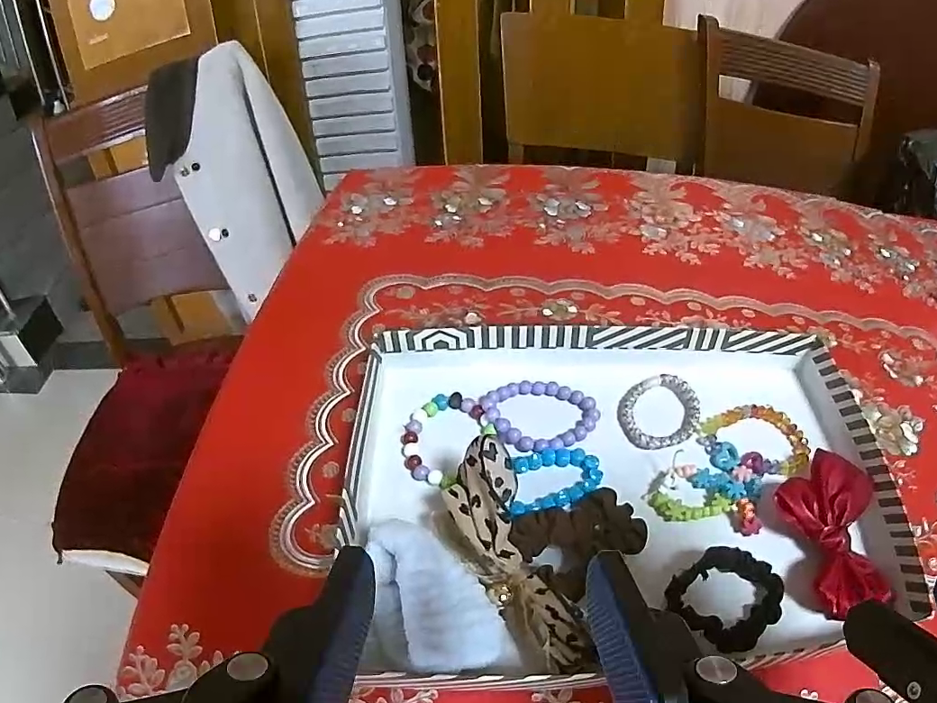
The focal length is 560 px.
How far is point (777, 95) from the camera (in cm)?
85.2
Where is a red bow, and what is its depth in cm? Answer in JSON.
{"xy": [823, 504], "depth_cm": 28.5}
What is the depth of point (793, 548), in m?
0.291
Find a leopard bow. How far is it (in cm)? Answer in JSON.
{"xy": [477, 499], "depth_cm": 28.2}
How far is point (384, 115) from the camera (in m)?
0.985
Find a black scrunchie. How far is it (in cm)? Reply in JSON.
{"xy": [732, 638], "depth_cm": 25.3}
